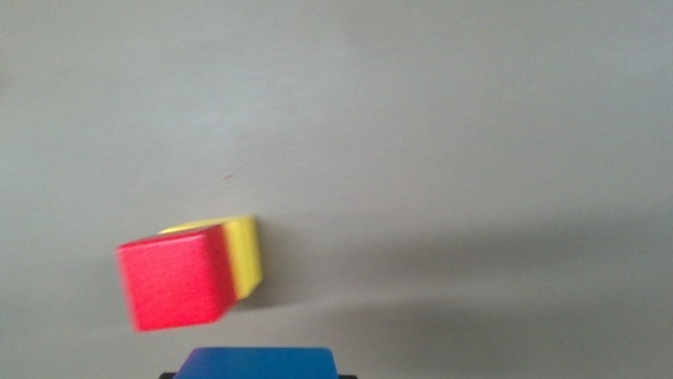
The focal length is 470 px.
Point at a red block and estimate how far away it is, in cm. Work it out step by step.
Pixel: (176, 274)
Endpoints: (169, 234), (185, 325)
Span in pixels = sqrt((185 - 169)**2 + (325 - 234)**2) = 92 px
Real span ~ 4.7 cm
Depth = focal length * real span / span in pixels = 470 * 4.7 / 92 = 24.0 cm
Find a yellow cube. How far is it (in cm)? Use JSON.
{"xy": [239, 229], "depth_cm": 31.0}
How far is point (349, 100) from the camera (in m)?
0.315
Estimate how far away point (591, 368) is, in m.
0.316
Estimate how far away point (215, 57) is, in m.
0.323
